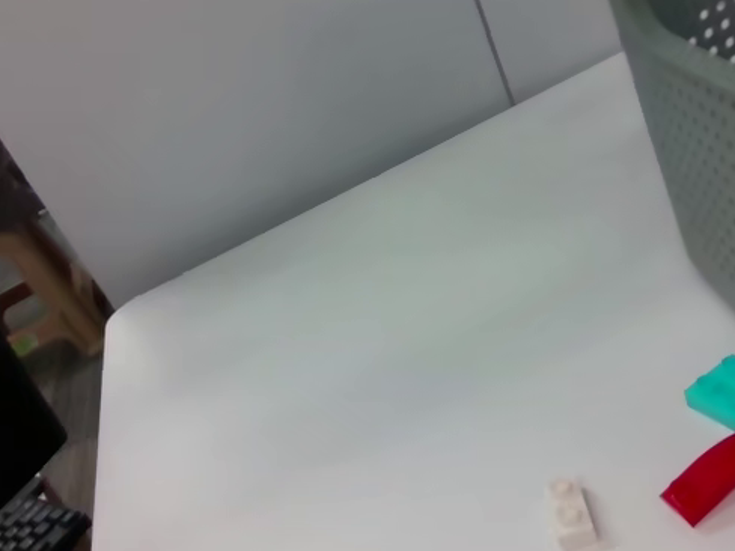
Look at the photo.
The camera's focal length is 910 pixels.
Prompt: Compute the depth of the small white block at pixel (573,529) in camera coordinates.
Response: It's 37.9 centimeters away.

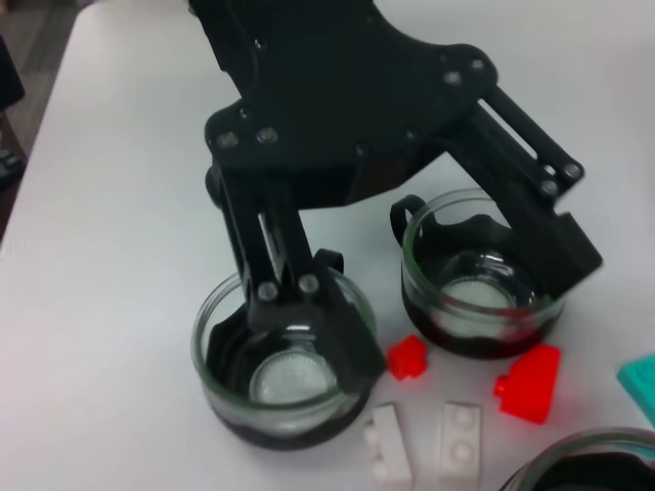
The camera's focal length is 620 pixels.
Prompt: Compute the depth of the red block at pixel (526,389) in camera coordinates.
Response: It's 26.0 centimeters away.

